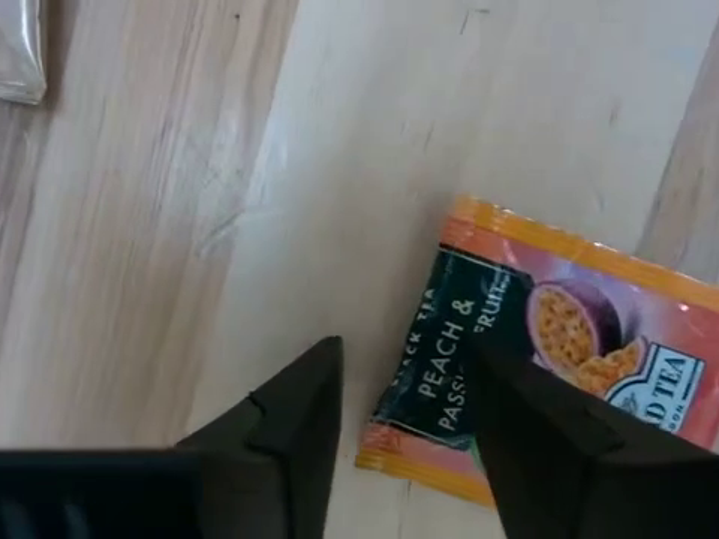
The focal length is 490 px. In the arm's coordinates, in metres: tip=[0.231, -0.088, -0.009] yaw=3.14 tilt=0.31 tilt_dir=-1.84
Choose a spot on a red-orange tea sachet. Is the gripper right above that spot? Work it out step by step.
Red-orange tea sachet: at (599, 345)
Spot straight below the gripper: (407, 358)
Gap right in the picture: about 0.045 m
Gap up in the picture: about 0.002 m
Picture right, in the arm's axes = (cos(yaw), sin(yaw)) = (cos(3.14), sin(3.14)) = (-1.000, 0.002)
Picture up, in the arm's axes = (-sin(yaw), cos(yaw)) = (-0.002, -1.000)
Move = gap right * picture right + gap up * picture up = 0.045 * (-1.000, 0.002) + 0.002 * (-0.002, -1.000) = (-0.045, -0.002) m
Goal = tip + move = (0.231, -0.088) + (-0.045, -0.002) = (0.186, -0.090) m
Length of the move = sqrt((-0.045)^2 + (-0.002)^2) = 0.045 m
Lined up (within 0.02 m)? 0.045 >= 0.02, so no
